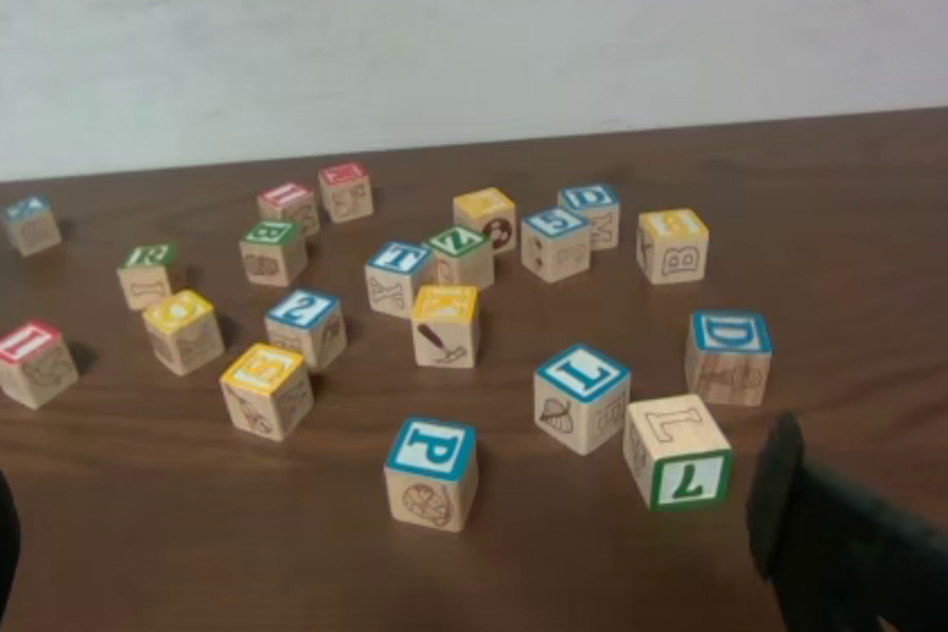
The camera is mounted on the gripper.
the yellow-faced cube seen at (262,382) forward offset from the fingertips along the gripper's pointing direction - 0.210 meters
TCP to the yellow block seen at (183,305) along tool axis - 0.279 meters
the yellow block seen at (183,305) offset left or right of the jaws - Left: 0.107 meters
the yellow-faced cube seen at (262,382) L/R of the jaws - Left
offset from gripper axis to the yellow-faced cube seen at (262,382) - Left: 0.054 meters and down: 0.117 meters
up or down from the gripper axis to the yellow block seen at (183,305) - Down
